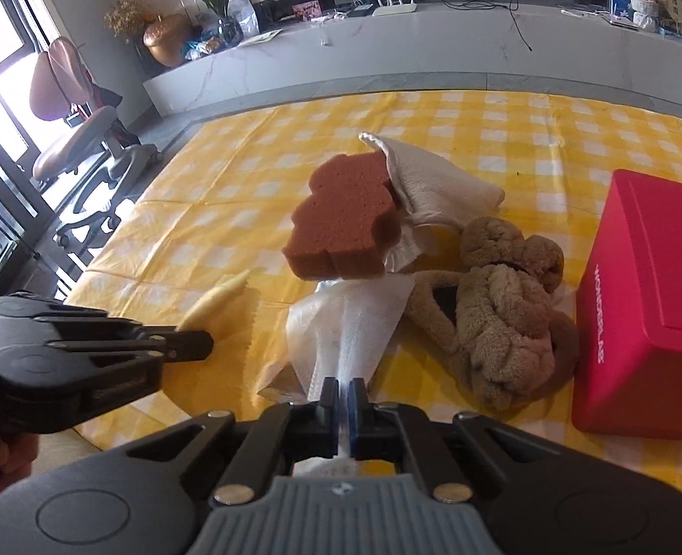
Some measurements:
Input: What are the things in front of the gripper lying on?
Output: They are lying on a yellow and white checked cloth.
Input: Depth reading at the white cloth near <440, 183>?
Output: roughly 26.8 centimetres
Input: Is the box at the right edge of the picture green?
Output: No, the box at the right edge is a pinkish red.
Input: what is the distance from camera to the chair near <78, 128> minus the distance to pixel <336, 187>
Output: roughly 90.2 centimetres
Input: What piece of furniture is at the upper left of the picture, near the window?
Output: A swivel chair
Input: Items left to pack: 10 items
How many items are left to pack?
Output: There are 10 items left to pack.
